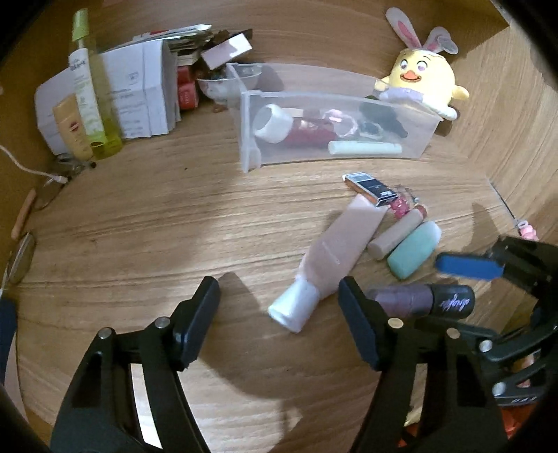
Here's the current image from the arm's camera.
### Where along the depth axis is pixel (396,71), counting from the camera?
About 30.9 cm

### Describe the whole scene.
A wooden table holds a clear plastic bin with a yellow chick toy wearing pink bunny ears perched on its corner, and a group of small items, including a pink spatula-like object, lies in front of it. Papers, a bottle with a yellow-green label and a bowl sit toward the back left. Black gripper fingers reach in from the bottom and right edges, and those on the right are near a dark cylindrical object.

### Based on this photo, what's the distance between the wooden table at (140,227) and pixel (206,366)?
About 11.7 cm

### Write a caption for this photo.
Black gripper fingers reach toward small items on a cluttered wooden table.

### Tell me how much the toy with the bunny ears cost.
The photo doesn't show what the toy cost, so I can't tell.

### What depth does the camera see pixel (319,219) at?
About 16.5 cm

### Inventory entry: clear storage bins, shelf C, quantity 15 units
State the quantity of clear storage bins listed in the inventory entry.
15 units

### Of the wooden table at (140,227) and pixel (111,321), is the latter farther from the camera? Yes or no?
No

